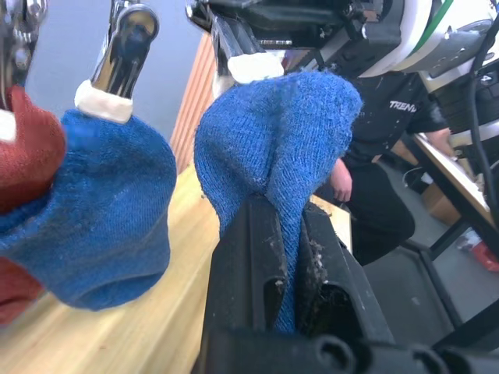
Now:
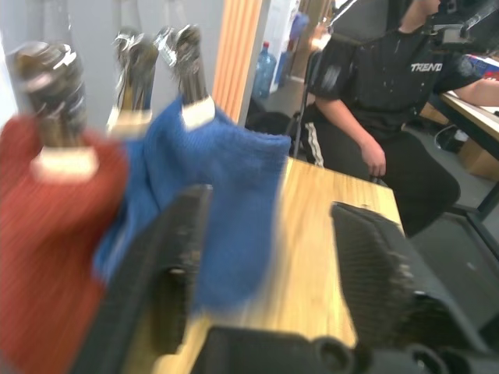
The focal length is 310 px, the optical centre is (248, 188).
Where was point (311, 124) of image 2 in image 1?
hidden
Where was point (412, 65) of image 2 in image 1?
[391, 102]
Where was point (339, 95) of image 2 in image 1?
hidden
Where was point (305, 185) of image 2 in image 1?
hidden
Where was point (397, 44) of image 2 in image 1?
[380, 81]
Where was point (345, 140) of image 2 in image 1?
hidden
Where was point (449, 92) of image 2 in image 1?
[420, 134]
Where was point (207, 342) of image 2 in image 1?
on the gripper
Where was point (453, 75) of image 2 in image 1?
[425, 119]
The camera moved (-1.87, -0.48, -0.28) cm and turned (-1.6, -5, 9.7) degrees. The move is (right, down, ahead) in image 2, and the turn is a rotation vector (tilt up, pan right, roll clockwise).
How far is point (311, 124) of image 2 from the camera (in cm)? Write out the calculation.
Match in image 1: hidden, so can't triangulate
Estimated depth ~ 101.2 cm
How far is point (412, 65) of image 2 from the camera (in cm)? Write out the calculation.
Match in image 1: (391, 102)
Lens distortion: small
Corrected for the turn = (391, 102) rotated by (1.6, 5, -9.7) degrees = (408, 62)
Shift in x = 408 - 412 = -4 px, too small to triangulate
Estimated depth ~ 89.8 cm
